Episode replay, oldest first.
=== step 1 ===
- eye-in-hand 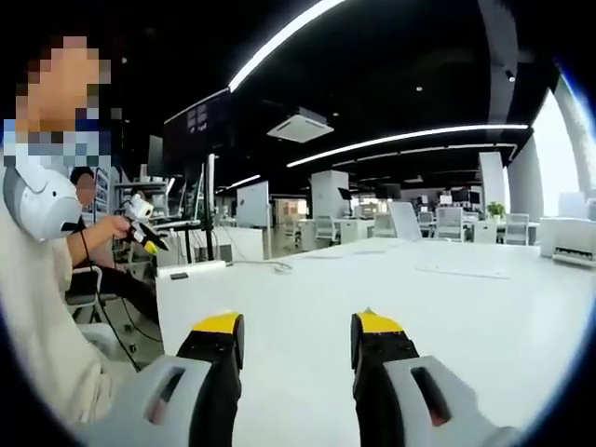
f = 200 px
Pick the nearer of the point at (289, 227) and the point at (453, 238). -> The point at (453, 238).
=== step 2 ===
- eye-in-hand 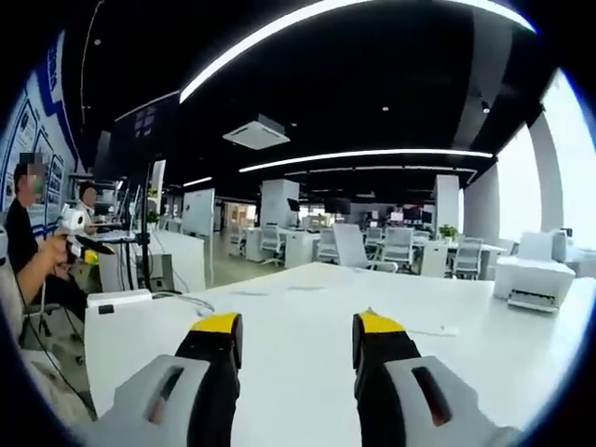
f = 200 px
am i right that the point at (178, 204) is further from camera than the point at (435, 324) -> Yes.
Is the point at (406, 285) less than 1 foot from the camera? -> No.
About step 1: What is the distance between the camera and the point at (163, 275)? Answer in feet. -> 1.5 feet.
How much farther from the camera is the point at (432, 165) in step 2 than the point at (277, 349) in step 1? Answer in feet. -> 12.7 feet.
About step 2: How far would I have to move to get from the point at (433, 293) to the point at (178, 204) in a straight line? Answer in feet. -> 17.3 feet.
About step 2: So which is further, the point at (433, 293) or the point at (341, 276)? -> The point at (341, 276).
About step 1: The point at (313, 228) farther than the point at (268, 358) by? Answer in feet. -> 14.0 feet.
